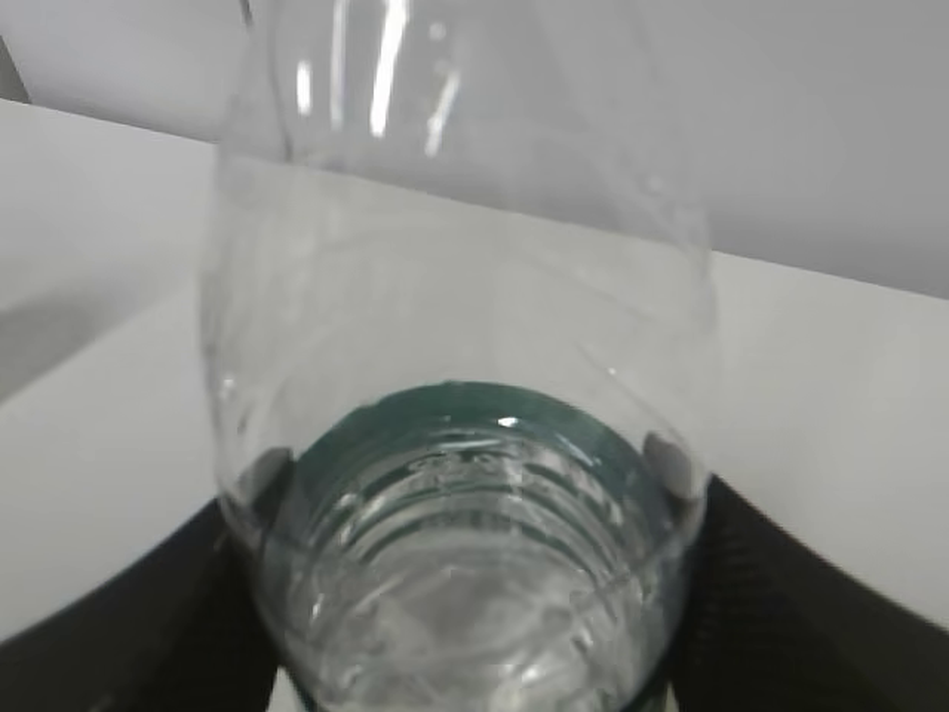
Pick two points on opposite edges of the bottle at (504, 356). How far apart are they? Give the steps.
Real size ~ 19.5 cm
Edges: (206, 356), (712, 356)
Size in pixels = 712 - 206 = 506 px
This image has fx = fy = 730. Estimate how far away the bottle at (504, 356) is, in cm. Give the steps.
Depth = focal length * real size / size in pixels = 730 * 19.5 / 506 = 28.1 cm
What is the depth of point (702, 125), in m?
0.292
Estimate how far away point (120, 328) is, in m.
0.311
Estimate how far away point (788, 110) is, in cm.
27.1
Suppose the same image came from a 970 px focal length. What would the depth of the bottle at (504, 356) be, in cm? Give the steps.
Depth = focal length * real size / size in pixels = 970 * 19.5 / 506 = 37.4 cm
